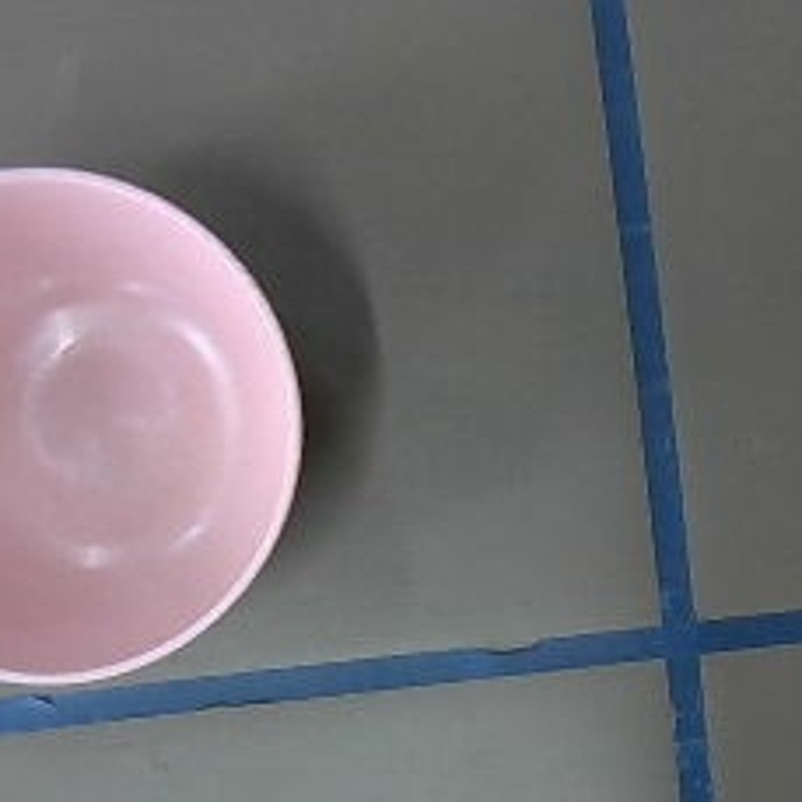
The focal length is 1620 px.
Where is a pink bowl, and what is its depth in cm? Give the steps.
Pixel: (43, 425)
Opposite edges: (43, 169), (43, 681)
Apparent span = 681 − 169 = 512 px
Physical span ≈ 13.4 cm
Depth = focal length × physical span / apparent span = 1620 × 13.4 / 512 = 42.4 cm
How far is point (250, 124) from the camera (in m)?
0.473
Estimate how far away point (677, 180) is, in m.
0.473
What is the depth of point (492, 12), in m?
0.471
